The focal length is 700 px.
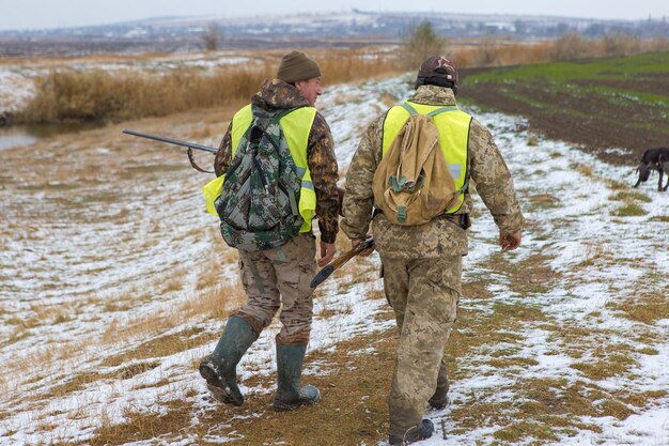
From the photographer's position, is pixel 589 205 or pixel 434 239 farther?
pixel 589 205

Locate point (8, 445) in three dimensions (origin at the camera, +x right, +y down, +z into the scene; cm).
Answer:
(-210, 143, 450)

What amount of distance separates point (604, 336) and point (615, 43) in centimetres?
5244

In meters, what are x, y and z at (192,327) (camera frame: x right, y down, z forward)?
(-1.48, 1.10, 7.33)

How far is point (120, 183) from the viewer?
2044 cm

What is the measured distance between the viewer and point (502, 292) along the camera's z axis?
7.17m

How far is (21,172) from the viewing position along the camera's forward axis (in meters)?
21.9

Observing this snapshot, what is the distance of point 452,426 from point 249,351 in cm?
228

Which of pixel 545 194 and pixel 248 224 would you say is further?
pixel 545 194

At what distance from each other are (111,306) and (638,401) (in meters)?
7.59

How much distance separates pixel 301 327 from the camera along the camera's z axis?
14.8ft

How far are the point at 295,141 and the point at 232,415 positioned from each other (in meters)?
1.86

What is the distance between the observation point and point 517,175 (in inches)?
520

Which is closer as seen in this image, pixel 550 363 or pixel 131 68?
pixel 550 363

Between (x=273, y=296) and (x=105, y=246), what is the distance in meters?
10.6

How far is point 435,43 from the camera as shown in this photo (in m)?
42.1

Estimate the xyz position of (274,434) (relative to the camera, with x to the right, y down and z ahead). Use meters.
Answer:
(-0.37, 1.29, 4.27)

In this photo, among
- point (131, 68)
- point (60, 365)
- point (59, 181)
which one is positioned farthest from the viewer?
point (131, 68)

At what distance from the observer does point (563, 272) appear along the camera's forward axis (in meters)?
7.79

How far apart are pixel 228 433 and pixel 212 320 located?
320 cm

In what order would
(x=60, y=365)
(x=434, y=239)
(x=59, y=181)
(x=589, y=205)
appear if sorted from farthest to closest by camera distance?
(x=59, y=181), (x=589, y=205), (x=60, y=365), (x=434, y=239)

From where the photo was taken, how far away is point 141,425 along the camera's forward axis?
4.53 m

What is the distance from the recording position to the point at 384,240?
156 inches
